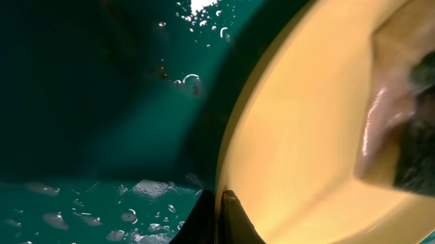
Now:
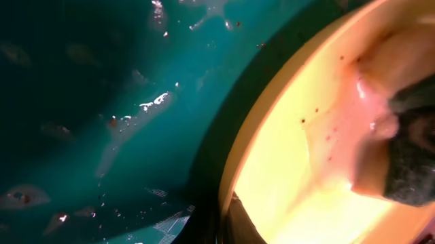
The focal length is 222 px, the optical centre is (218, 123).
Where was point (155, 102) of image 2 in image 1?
moved
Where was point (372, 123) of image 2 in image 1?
out of view
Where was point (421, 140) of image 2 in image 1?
out of view
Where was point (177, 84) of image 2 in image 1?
moved
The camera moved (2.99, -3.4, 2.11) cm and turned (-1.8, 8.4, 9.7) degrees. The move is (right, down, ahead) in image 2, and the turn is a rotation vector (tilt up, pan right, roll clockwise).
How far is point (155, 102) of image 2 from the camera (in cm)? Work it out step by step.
In image 1: it moved, so can't triangulate
Estimated depth ≈ 6.7 cm
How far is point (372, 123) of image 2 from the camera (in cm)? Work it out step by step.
In image 1: out of view, so can't triangulate
Estimated depth ≈ 11.8 cm
